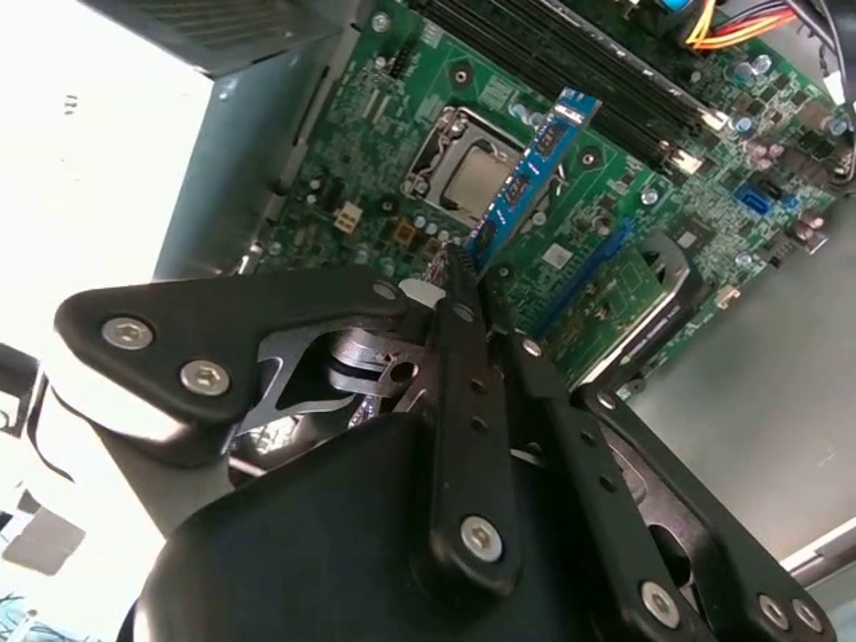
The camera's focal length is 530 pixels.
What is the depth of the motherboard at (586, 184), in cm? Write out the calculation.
Physical span ≈ 24.6 cm
Edges: (332, 88), (784, 259)
Span in pixels = √((784 − 332)² + (259 − 88)²) = 483 px
Distance from the camera = focal length × physical span / span in pixels = 530 × 24.6 / 483 = 27.0 cm
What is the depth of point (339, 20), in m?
0.246
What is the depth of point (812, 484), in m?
0.215
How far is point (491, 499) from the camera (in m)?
0.072
